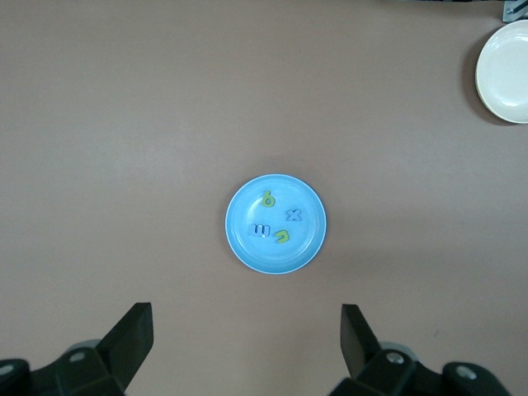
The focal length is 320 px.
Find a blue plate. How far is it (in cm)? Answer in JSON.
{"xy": [275, 218], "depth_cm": 65.1}
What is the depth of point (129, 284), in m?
0.658
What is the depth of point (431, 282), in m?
0.672
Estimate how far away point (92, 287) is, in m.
0.657
